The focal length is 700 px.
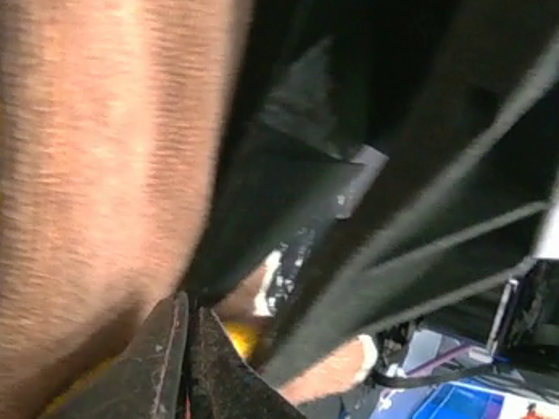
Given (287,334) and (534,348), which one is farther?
(534,348)

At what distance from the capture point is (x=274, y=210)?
0.559ft

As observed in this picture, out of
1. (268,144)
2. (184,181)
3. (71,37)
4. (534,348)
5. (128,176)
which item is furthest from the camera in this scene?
(534,348)

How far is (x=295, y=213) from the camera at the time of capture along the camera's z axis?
17.4cm

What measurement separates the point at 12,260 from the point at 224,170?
6.9cm

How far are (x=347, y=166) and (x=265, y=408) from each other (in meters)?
0.098

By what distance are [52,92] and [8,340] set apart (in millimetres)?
40

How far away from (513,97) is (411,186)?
25 millimetres

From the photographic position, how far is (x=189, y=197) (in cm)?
14.8

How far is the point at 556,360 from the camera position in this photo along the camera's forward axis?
19.49 inches

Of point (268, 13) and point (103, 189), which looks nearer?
point (103, 189)

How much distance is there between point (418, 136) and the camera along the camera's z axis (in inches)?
5.51

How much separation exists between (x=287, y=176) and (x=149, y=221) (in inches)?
1.78

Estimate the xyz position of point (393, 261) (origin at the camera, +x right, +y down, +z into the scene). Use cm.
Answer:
(2.4, 1.2, 15.6)

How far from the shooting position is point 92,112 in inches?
4.16

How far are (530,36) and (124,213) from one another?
7.6 cm

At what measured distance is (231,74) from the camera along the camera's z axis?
15.2cm

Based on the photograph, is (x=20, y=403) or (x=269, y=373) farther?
(x=269, y=373)

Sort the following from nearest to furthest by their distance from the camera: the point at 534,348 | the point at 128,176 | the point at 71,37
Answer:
the point at 71,37
the point at 128,176
the point at 534,348

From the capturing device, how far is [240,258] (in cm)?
16.8

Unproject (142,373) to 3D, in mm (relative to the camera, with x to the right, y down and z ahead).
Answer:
(-21, 24, 102)

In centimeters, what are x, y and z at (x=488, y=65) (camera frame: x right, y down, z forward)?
(3.6, -2.5, 12.9)

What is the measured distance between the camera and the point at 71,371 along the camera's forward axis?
0.410ft
